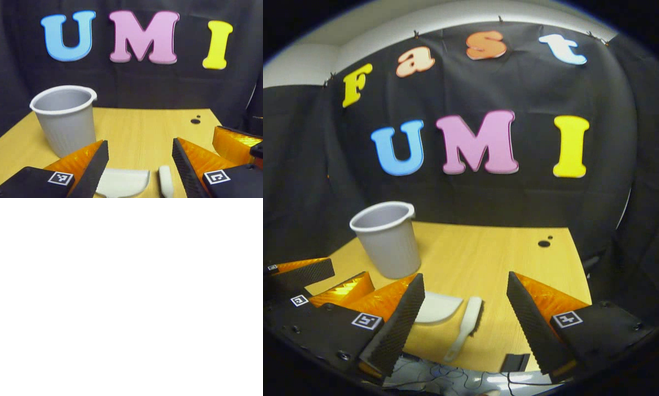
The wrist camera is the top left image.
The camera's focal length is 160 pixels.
Please verify whether the lens is less than 34 millimeters from pixel <78, 190>. Return a boolean. False
I'd like to know which is nearer the camera: pixel <39, 177> or pixel <89, 170>. Pixel <39, 177>.
Based on this photo, what's the distance between pixel <87, 192> and pixel <73, 157> in mm? Roughly is fine. 35 millimeters.
Give me the range from the camera to pixel <73, 157>. I need it in mm. Roughly is fine. 111 millimeters.
the depth at pixel <235, 174> in mm? Roughly is fine. 67 millimeters.
how far apart pixel <82, 162> and pixel <39, 177>
I need it in mm. Roughly is fine. 38 millimeters.
